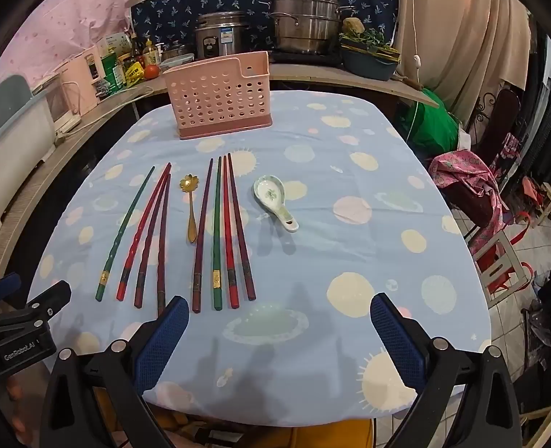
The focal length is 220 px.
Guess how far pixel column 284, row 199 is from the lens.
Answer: 27.3 centimetres
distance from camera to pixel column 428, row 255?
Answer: 21.8 centimetres
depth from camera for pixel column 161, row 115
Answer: 51.1 centimetres
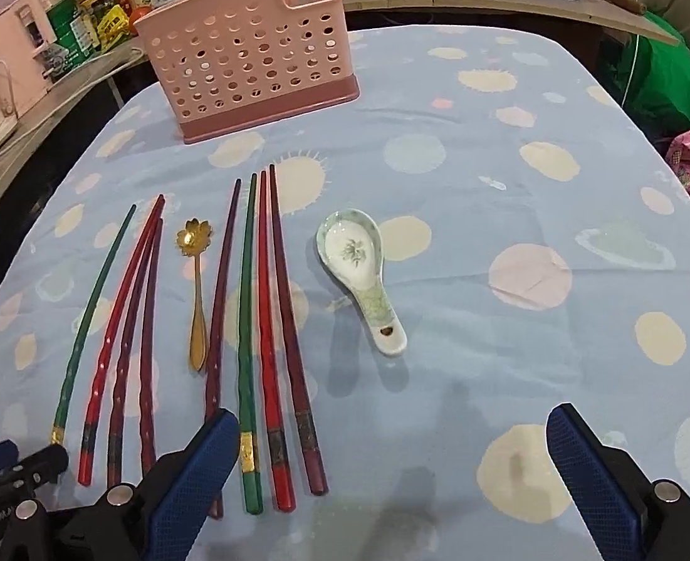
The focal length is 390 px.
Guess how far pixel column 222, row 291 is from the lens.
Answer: 23.2 centimetres
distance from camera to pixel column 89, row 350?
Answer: 23.0 centimetres
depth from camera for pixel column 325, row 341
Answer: 20.0 centimetres
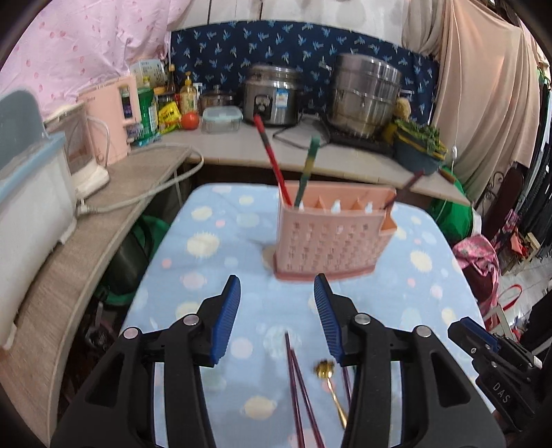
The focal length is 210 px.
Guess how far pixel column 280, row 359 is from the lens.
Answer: 23.8 centimetres
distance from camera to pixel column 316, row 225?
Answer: 25.7 centimetres
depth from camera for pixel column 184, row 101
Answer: 77.4 centimetres
